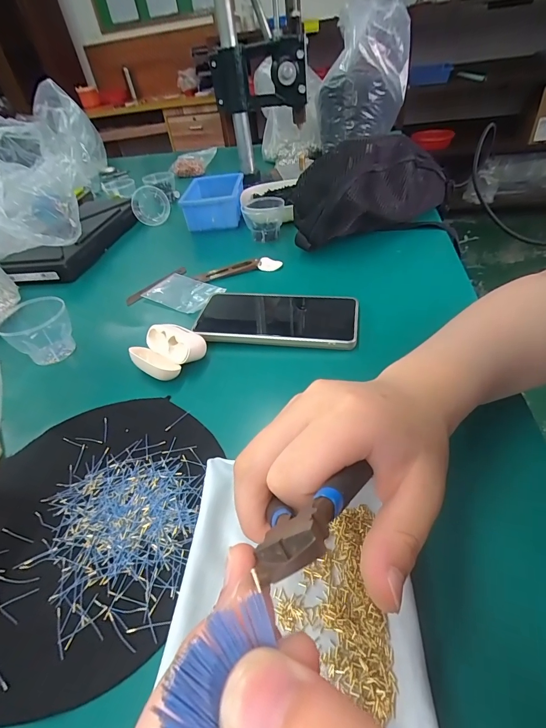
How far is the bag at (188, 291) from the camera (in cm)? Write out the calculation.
Opposite edges: (142, 297), (225, 290)
Physical size ≈ 10.4 cm
Size in the image = √((225 - 142)² + (297 - 290)²) = 83 px
Focal length ≈ 350 px
Depth = focal length × physical size / size in the image = 350 × 10.4 / 83 = 43.9 cm
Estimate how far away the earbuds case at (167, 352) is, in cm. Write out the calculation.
Opposite edges: (146, 373), (191, 330)
Physical size ≈ 6.0 cm
Size in the image = √((191 - 146)² + (373 - 330)²) = 62 px
Depth = focal length × physical size / size in the image = 350 × 6.0 / 62 = 33.9 cm
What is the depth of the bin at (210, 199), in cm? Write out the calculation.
Opposite edges: (178, 202), (240, 202)
Physical size ≈ 10.8 cm
Size in the image = 240 - 178 = 62 px
Depth = focal length × physical size / size in the image = 350 × 10.8 / 62 = 61.0 cm
